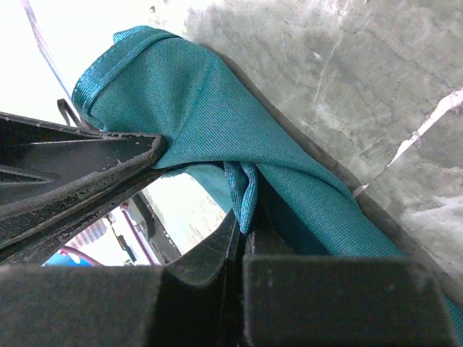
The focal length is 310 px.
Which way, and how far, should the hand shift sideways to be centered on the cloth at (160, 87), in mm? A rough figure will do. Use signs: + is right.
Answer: -34
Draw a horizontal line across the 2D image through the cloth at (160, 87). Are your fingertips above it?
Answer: no
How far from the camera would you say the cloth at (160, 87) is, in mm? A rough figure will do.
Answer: 121
